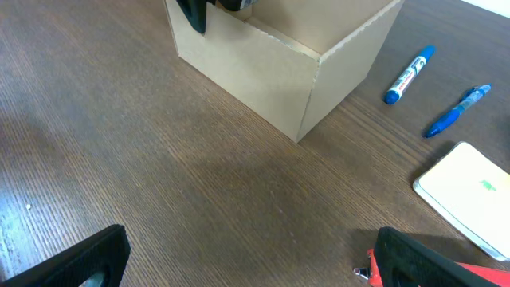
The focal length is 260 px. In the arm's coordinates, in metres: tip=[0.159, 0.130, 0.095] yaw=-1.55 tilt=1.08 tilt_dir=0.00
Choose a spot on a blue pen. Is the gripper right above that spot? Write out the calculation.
Blue pen: pixel (475, 94)
Where the gripper would land: (244, 285)
Offset right in the image ≈ 0.267 m
Offset up in the image ≈ 0.203 m
Image right, in the arm's axes = (cos(yaw), sin(yaw)) = (cos(-1.55), sin(-1.55)) = (0.021, -1.000)
Image up, in the arm's axes = (-sin(yaw), cos(yaw)) = (1.000, 0.021)
Move = offset right × image right + offset up × image up = 0.267 × (0.021, -1.000) + 0.203 × (1.000, 0.021) = (0.209, -0.263) m
New position = tip + move = (0.159, 0.130) + (0.209, -0.263) = (0.368, -0.133) m
Length of the move = √(0.209² + (-0.263)²) = 0.336 m
Lined up (within 0.02 m)? 0.336 ≥ 0.02, so no
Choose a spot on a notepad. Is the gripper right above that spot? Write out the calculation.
Notepad: pixel (463, 186)
Where the gripper would land: (244, 285)
Offset right in the image ≈ 0.189 m
Offset up in the image ≈ 0.077 m
Image right, in the arm's axes = (cos(yaw), sin(yaw)) = (cos(-1.55), sin(-1.55)) = (0.021, -1.000)
Image up, in the arm's axes = (-sin(yaw), cos(yaw)) = (1.000, 0.021)
Move = offset right × image right + offset up × image up = 0.189 × (0.021, -1.000) + 0.077 × (1.000, 0.021) = (0.081, -0.187) m
New position = tip + move = (0.159, 0.130) + (0.081, -0.187) = (0.240, -0.057) m
Length of the move = √(0.081² + (-0.187)²) = 0.204 m
Lined up (within 0.02 m)? 0.204 ≥ 0.02, so no
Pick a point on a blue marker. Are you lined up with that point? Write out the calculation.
Blue marker: pixel (395, 92)
Where the gripper would land: (244, 285)
Offset right in the image ≈ 0.165 m
Offset up in the image ≈ 0.194 m
Image right, in the arm's axes = (cos(yaw), sin(yaw)) = (cos(-1.55), sin(-1.55)) = (0.021, -1.000)
Image up, in the arm's axes = (-sin(yaw), cos(yaw)) = (1.000, 0.021)
Move = offset right × image right + offset up × image up = 0.165 × (0.021, -1.000) + 0.194 × (1.000, 0.021) = (0.197, -0.161) m
New position = tip + move = (0.159, 0.130) + (0.197, -0.161) = (0.356, -0.031) m
Length of the move = √(0.197² + (-0.161)²) = 0.254 m
Lined up (within 0.02 m)? 0.254 ≥ 0.02, so no
